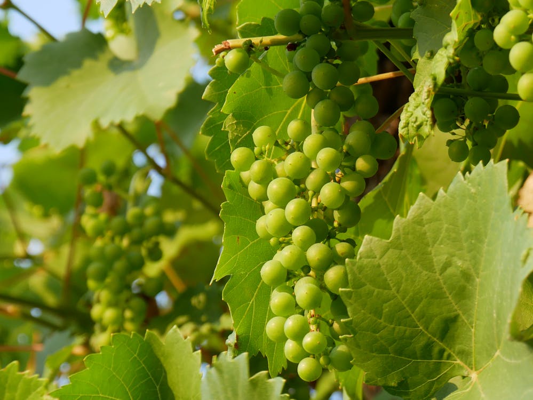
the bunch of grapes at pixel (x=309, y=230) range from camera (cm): 47.1
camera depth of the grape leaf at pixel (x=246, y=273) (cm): 51.4
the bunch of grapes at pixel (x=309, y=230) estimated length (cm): 12.6
